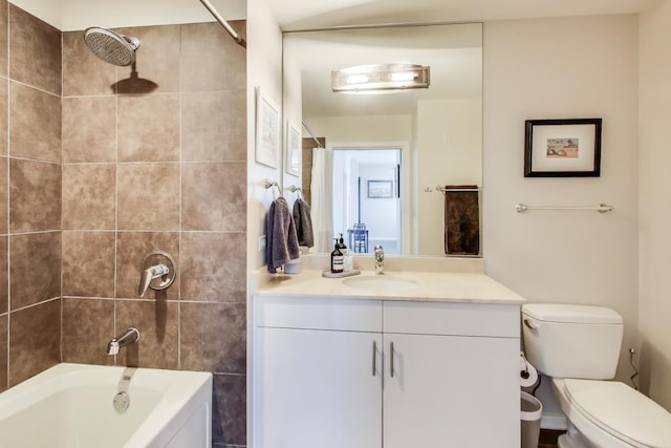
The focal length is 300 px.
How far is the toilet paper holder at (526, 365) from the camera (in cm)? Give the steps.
Opposite edges: (522, 352), (522, 383)
Real size: about 16.1 cm
Size in the image = 383 - 352 = 31 px
Depth = focal length * real size / size in the image = 300 * 16.1 / 31 = 155.8 cm
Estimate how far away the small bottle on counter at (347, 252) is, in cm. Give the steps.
Opposite edges: (342, 233), (349, 271)
Real size: about 23.4 cm
Size in the image = sqrt((349 - 342)^2 + (271 - 233)^2) = 39 px
Depth = focal length * real size / size in the image = 300 * 23.4 / 39 = 180.0 cm
